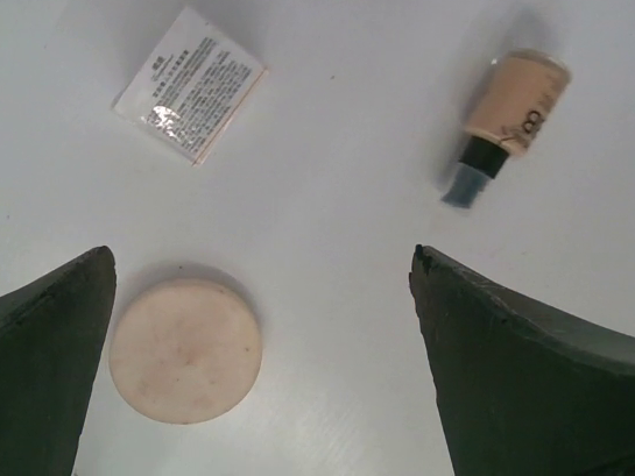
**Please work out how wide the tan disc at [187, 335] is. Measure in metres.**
0.090 m.

